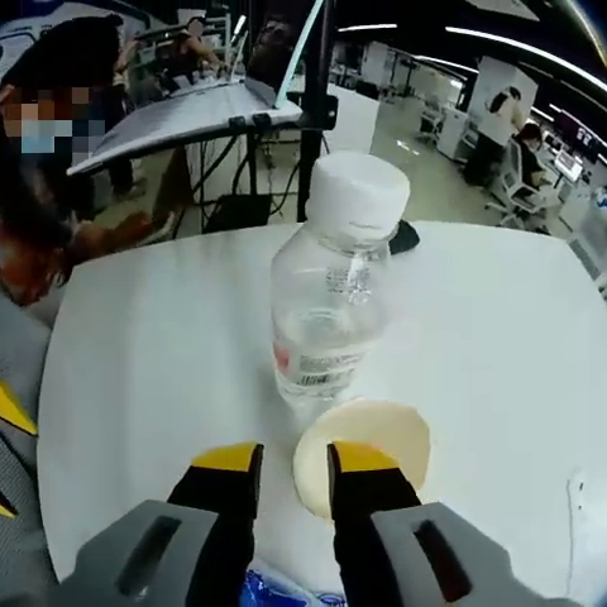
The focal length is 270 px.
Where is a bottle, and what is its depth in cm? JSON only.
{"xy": [331, 266], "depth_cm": 9.2}
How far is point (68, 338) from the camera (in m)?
0.225
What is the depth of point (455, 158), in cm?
251.9
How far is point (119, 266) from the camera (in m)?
0.287
